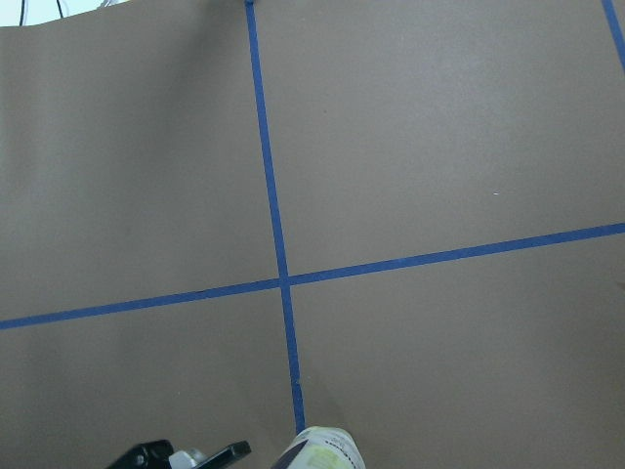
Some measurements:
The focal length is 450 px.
Work out which of the spot at pixel 17,191 and the spot at pixel 587,148 is closer to the camera.
The spot at pixel 587,148
From this vantage point, how far off is the spot at pixel 555,58?
490 mm
Given the spot at pixel 16,245 and the spot at pixel 584,444, return the one farther from the camera.
The spot at pixel 16,245
How far are the spot at pixel 544,445 and the spot at pixel 16,245 from each other?
616 mm
At what distance from the camera does the spot at pixel 544,445 appear?
415 mm
